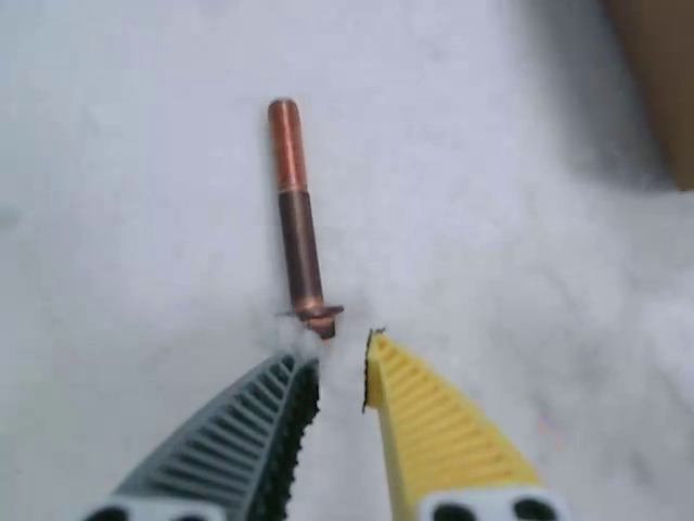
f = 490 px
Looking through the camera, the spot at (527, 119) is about 6.0 inches away.
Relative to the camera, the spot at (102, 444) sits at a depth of 6.2 inches.
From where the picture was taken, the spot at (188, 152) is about 6.3 inches away.
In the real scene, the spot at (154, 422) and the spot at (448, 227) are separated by 4.4 inches, point to point.
